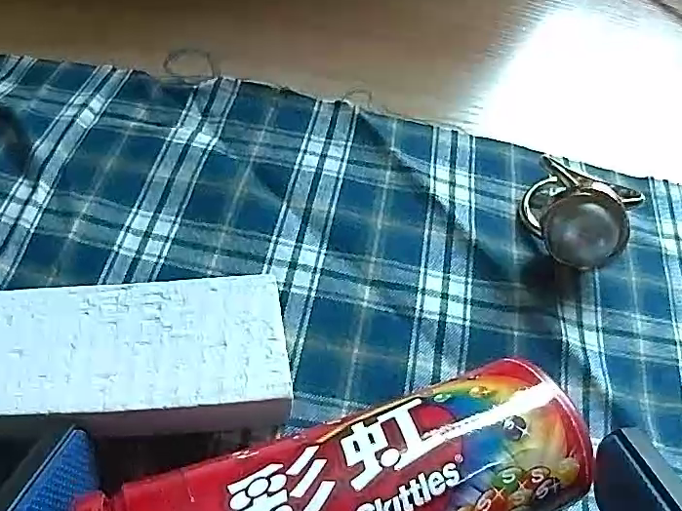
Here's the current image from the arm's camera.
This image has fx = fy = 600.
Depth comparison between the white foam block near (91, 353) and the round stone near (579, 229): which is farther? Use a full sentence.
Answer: Of the white foam block near (91, 353) and the round stone near (579, 229), the camera is farther from the round stone.
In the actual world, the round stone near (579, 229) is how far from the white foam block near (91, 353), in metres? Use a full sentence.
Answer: The distance from the round stone near (579, 229) to the white foam block near (91, 353) is 0.121 metres.
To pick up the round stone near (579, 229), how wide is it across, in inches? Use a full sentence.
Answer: The breadth of the round stone near (579, 229) is about 1.0 inches.
